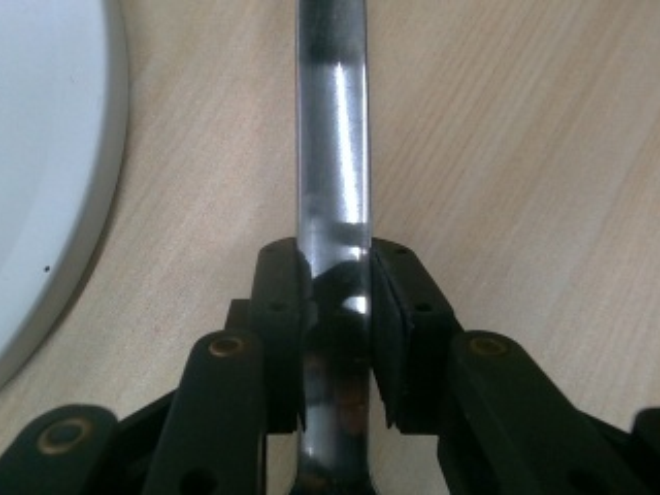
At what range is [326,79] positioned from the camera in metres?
0.087

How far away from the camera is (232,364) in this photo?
2.52 inches

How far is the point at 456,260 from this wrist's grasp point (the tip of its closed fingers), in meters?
0.034

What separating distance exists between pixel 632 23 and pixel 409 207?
83 mm

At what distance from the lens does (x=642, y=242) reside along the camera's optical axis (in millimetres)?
126

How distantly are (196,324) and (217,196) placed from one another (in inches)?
1.30

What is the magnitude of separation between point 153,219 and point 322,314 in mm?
54

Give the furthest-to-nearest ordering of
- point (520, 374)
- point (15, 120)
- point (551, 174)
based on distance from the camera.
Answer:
point (551, 174), point (15, 120), point (520, 374)

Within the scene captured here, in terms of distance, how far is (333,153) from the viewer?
8.8 cm

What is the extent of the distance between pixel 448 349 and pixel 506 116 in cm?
7.9

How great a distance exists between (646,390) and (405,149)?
0.289 feet

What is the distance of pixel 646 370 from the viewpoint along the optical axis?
0.123m

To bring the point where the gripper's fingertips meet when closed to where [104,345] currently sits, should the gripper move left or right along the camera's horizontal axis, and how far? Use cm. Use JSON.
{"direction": "left", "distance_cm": 5.6}

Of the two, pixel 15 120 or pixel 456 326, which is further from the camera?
pixel 15 120

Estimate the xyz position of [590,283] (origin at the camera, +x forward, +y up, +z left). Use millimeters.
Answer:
(123, -10, -68)

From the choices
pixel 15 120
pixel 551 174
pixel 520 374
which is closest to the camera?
pixel 520 374

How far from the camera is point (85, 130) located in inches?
3.93

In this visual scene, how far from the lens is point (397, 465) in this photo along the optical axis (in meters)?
0.113

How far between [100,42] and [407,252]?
87 mm

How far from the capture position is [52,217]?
0.320ft

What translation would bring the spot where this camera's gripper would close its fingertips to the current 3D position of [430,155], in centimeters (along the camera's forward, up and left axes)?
(0.7, 3.2, -2.7)

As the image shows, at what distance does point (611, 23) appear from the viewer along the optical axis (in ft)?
0.429

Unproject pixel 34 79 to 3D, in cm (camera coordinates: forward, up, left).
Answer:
(10.0, 4.0, 7.0)

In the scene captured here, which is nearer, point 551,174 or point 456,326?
point 456,326

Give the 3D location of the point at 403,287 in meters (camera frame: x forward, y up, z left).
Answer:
(0.080, -0.007, -0.013)

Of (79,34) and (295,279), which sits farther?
(79,34)

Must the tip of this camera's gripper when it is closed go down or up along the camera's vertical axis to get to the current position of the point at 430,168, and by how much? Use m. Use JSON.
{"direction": "up", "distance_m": 0.029}
